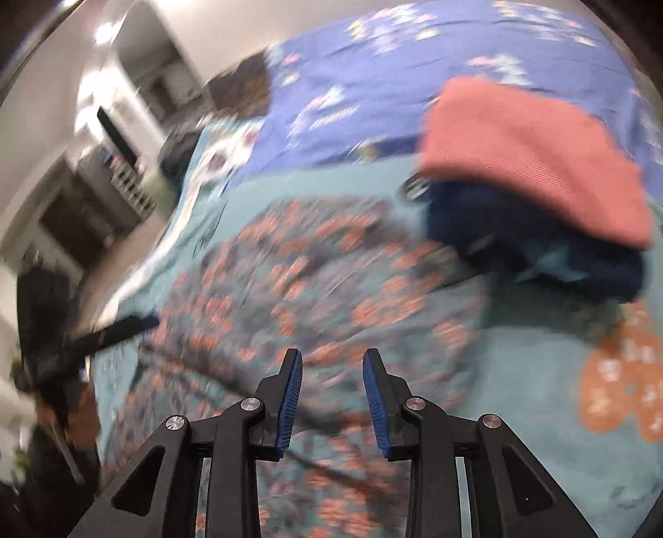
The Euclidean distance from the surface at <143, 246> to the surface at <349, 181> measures 296.2 centimetres.
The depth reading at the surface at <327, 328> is 20.1 centimetres.
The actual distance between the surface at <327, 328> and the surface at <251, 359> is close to 7.3 centimetres.
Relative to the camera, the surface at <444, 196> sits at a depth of 16.0 centimetres.
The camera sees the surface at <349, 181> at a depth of 34.4 centimetres.
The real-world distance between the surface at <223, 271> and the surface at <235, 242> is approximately 5.6 centimetres.
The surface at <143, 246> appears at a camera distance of 230.1 centimetres.
